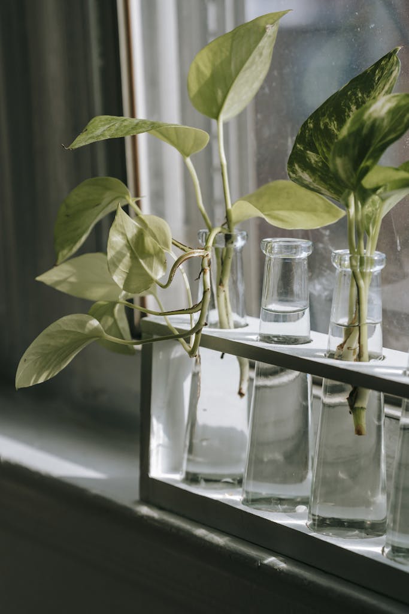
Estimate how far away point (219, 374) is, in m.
1.026
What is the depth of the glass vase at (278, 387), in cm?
99.0
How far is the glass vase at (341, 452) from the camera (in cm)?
95.6
